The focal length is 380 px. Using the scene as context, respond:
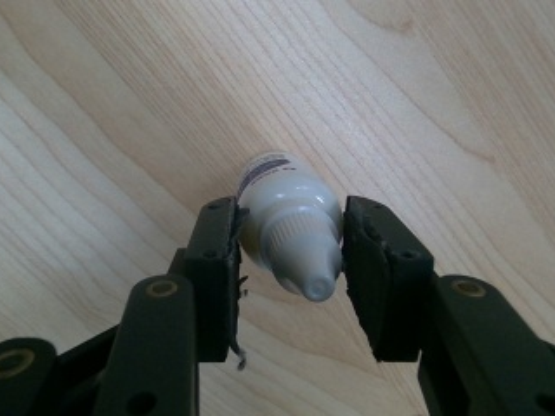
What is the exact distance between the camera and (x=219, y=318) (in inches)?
3.01

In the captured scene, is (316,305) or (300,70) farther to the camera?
(316,305)

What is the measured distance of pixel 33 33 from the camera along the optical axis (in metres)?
0.128

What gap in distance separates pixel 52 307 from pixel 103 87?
9.6 centimetres

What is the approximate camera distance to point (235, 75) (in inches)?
5.47

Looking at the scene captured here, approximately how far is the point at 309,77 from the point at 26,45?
102mm

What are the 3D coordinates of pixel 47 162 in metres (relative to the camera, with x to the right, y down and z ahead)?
(-0.088, -0.018, 0.140)

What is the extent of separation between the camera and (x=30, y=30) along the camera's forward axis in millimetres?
127

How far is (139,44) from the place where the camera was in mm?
132

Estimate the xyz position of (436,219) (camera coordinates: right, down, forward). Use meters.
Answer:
(0.067, 0.005, 0.164)

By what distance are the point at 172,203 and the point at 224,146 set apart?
0.102 ft

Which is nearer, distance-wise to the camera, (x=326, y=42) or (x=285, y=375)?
(x=326, y=42)

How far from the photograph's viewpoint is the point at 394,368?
0.184 m

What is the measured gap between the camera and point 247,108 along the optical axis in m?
0.143

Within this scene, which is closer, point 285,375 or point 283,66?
point 283,66

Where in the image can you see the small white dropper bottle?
(288, 227)

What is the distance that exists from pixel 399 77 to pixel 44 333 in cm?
18.3

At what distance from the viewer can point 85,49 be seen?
13.1cm
